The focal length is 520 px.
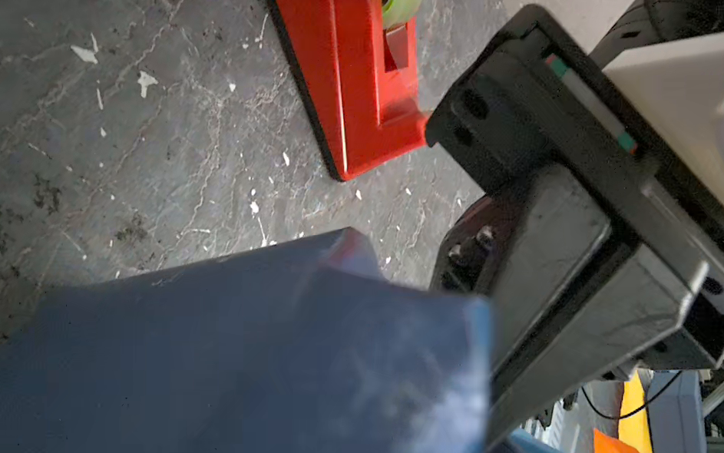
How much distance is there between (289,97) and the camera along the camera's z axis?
0.31 meters

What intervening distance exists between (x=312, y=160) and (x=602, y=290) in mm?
235

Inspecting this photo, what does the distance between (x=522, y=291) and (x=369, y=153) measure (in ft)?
0.71

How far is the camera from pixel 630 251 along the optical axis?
102mm

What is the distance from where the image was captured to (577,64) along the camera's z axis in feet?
0.36

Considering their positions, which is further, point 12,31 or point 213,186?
point 213,186

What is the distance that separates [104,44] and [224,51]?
6.1 cm

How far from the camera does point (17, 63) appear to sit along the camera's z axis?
0.21 meters

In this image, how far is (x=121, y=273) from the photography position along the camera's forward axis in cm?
22.2

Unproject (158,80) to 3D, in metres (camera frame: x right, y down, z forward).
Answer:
(-0.089, -0.062, 0.250)

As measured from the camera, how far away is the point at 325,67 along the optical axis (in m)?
0.30

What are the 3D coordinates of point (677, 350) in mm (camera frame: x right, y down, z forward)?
(84, 31, 127)

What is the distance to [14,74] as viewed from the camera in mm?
207

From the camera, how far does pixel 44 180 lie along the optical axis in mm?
208

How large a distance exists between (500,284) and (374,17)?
0.709 feet

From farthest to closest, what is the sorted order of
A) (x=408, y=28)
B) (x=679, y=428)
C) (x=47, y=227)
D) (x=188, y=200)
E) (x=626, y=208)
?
(x=679, y=428) > (x=408, y=28) > (x=188, y=200) > (x=47, y=227) > (x=626, y=208)

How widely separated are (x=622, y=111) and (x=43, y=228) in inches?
7.77

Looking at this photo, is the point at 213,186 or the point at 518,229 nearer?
the point at 518,229

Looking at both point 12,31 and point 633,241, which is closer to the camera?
point 633,241

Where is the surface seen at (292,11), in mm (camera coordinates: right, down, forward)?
(-37, -115, 304)

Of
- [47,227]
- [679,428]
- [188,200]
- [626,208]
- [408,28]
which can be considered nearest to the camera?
[626,208]

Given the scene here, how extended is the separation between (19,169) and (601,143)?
0.646ft

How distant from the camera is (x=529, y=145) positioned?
110 millimetres
